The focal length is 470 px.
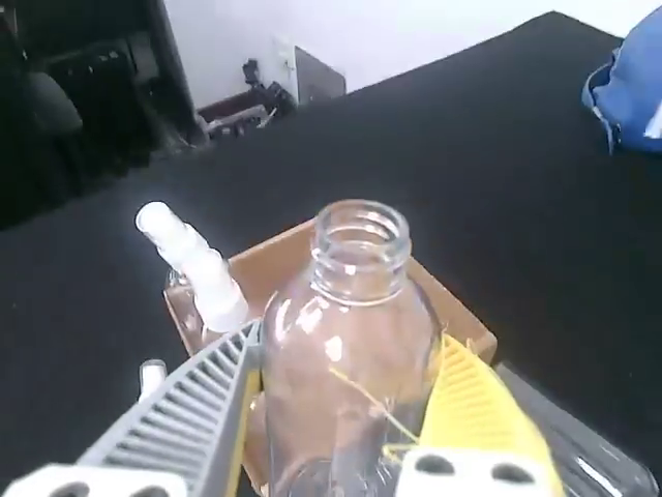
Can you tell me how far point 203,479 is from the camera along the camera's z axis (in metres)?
0.078

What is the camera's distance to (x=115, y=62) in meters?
1.482

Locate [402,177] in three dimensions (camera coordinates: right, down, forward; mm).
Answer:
(84, -64, 468)

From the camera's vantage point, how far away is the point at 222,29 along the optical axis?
5.658ft

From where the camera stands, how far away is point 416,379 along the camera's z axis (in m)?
0.104

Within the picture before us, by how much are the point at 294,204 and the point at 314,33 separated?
0.965 metres

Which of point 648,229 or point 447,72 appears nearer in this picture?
point 648,229

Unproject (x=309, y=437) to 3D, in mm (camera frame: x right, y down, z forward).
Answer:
(-2, 46, 111)

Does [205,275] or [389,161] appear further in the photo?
[389,161]

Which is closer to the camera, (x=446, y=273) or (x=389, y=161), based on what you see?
(x=446, y=273)

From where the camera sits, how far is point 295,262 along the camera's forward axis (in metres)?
0.379

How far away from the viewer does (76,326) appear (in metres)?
0.376

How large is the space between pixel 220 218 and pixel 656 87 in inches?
16.04

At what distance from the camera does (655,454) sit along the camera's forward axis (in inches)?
10.74

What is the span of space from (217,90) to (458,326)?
177.8 centimetres

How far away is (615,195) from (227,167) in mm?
378

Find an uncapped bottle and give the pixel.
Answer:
(357, 273)

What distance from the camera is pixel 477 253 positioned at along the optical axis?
1.288ft
